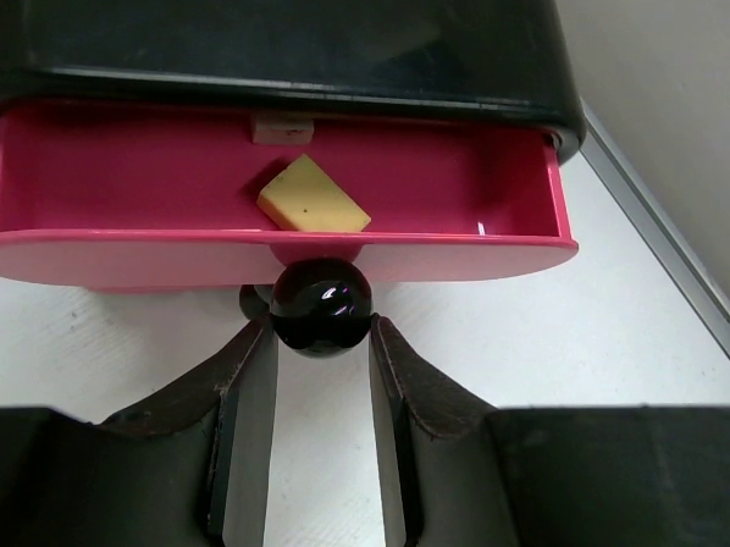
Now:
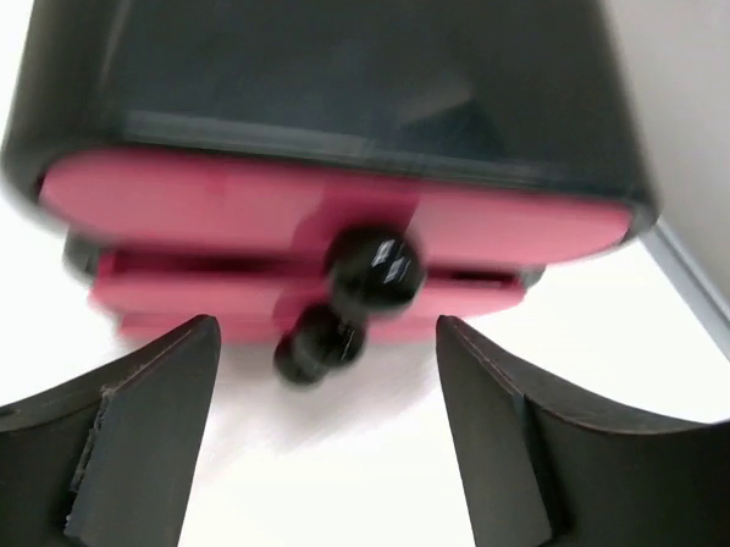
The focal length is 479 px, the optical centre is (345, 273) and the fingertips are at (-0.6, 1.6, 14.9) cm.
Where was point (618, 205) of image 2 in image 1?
[547, 132]
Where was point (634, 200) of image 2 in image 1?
[560, 126]
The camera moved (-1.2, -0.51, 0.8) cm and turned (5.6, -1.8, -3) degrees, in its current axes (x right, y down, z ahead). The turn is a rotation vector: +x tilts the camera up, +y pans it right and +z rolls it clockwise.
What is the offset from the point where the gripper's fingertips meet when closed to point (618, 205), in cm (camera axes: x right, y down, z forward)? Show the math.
Same point in image 1: (547, 132)
Lens distortion: small
Without the rotation = (547, 132) rotated by (-5.6, 1.8, 3) degrees = (566, 191)
Shift in x = 566 - 618 = -52 px
Pixels from centre = 566 - 345 = 221 px
Depth = (focal length * move right - pixels from centre * move ahead) / shift = (479 * (-1.2) - 221 * 0.8) / (-52) = (-574.8 - 176.8) / (-52) = -751.6 / (-52) = 14.5 cm
Right of the camera = (x - centre x) * depth / focal length = (618 - 345) * 14.5 / 479 = 8.3 cm
Down from the camera = (y - centre y) * depth / focal length = (205 - 273) * 14.5 / 479 = -2.1 cm
Offset = (right, down, depth) - fingertips = (8.3, -2.1, 14.5) - (-0.6, 1.6, 14.9) = (8.9, -3.7, -0.4) cm
Between the fingers? no
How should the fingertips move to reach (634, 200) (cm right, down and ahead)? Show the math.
Same point in image 1: (560, 126)
Lens distortion: small
Without the rotation = (560, 126) rotated by (-5.6, 1.8, 3) degrees = (579, 186)
Shift in x = 579 - 634 = -55 px
Pixels from centre = 579 - 345 = 234 px
Depth = (focal length * move right - pixels from centre * move ahead) / shift = (479 * (-1.2) - 234 * 0.8) / (-55) = (-574.8 - 187.2) / (-55) = -762 / (-55) = 13.9 cm
Right of the camera = (x - centre x) * depth / focal length = (634 - 345) * 13.9 / 479 = 8.4 cm
Down from the camera = (y - centre y) * depth / focal length = (200 - 273) * 13.9 / 479 = -2.1 cm
Offset = (right, down, depth) - fingertips = (8.4, -2.1, 13.9) - (-0.6, 1.6, 14.9) = (9.0, -3.7, -1.0) cm
Between the fingers? no
